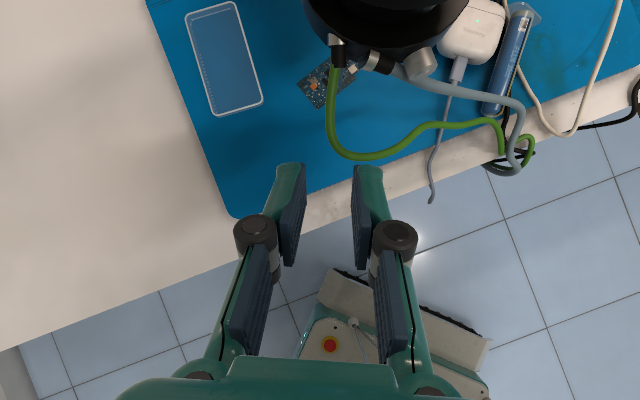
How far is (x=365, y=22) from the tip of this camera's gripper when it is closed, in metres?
0.084

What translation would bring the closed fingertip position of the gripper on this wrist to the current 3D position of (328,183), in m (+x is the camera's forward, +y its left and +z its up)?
(0.141, -0.004, 0.016)

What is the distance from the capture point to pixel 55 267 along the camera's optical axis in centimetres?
28.9

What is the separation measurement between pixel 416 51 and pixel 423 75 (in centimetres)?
1.2

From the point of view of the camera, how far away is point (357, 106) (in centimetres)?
27.7

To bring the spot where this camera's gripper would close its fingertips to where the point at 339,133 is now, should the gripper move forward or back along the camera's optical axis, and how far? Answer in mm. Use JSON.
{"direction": "forward", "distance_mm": 141}

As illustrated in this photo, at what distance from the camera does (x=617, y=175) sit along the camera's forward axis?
3.395 feet

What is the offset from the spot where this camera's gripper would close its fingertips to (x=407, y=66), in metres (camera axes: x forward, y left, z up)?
(0.008, -0.039, 0.065)

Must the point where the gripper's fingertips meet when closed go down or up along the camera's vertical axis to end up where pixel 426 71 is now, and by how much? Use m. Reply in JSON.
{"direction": "up", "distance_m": 0.062}

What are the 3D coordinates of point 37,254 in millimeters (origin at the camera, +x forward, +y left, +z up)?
(289, 272, -53)

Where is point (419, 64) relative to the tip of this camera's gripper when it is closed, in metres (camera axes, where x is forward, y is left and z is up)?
(0.004, -0.043, 0.064)

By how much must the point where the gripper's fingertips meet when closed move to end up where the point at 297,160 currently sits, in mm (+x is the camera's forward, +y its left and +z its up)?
(141, 24, 38)

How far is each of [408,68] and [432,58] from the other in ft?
0.037

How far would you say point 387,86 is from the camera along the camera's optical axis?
0.277 m

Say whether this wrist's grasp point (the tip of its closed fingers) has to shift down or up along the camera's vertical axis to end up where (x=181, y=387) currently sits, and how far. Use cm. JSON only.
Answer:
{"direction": "down", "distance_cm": 3.1}

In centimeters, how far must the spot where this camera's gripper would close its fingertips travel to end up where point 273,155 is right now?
15.5

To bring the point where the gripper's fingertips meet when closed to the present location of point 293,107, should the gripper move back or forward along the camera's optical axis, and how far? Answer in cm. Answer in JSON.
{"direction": "forward", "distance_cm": 14.1}

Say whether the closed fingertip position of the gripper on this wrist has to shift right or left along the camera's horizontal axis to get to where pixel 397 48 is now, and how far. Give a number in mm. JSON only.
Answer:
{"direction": "right", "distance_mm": 32}

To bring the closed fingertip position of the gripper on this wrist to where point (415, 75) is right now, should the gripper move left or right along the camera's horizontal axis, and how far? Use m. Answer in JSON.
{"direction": "right", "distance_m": 0.042}

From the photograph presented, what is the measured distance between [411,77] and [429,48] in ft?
0.047
